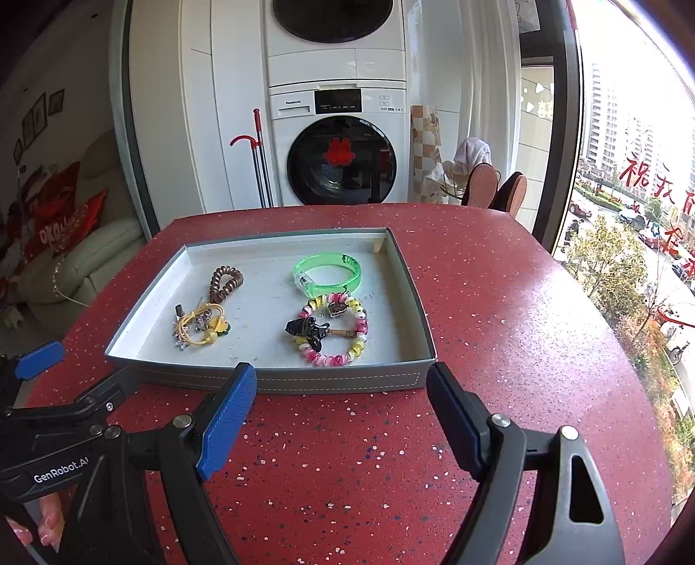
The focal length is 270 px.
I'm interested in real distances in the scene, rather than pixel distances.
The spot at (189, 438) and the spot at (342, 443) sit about 12 centimeters from each other.
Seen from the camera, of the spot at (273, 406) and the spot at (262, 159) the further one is the spot at (262, 159).
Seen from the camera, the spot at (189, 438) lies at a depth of 6 centimeters.
